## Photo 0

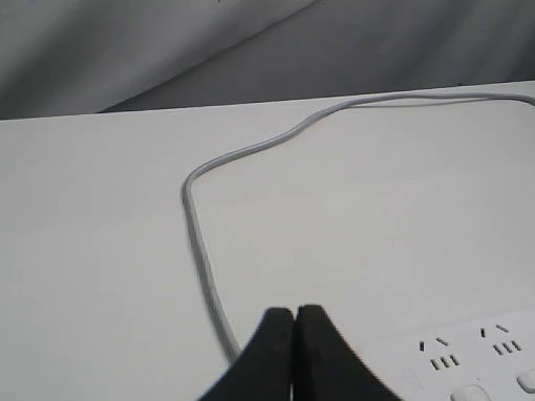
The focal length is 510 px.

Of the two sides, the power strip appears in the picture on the right.
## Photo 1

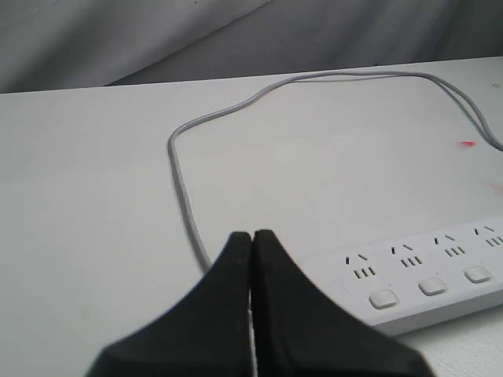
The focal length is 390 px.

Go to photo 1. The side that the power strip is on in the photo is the right.
